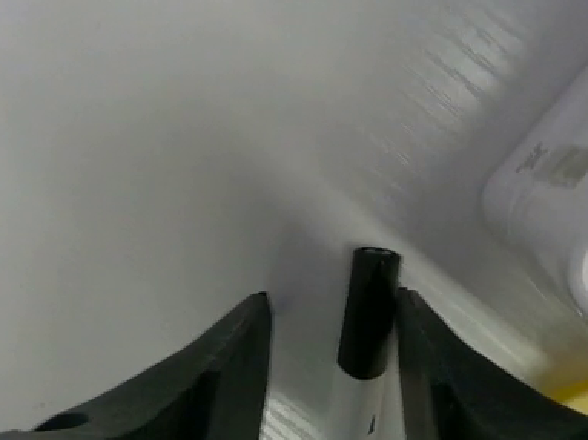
**Question:** Please report the distance between the lens and the spot at pixel (493,198). Give it in centimeters. Leave out the unit.
**Answer:** 13.5

**Question:** So how far away from us is the spot at pixel (422,201) in this picture? Give it in centimeters. Leave out the unit.
**Answer:** 14.6

**Question:** dist the spot at pixel (234,377) to the spot at pixel (49,111)? Give it in centimeters. Leave out the unit.
**Answer:** 8.6

**Question:** What is the distance between the spot at pixel (241,313) and the spot at pixel (422,201), measured point to point? Give it in centimeters. Leave out the unit.
**Answer:** 5.2

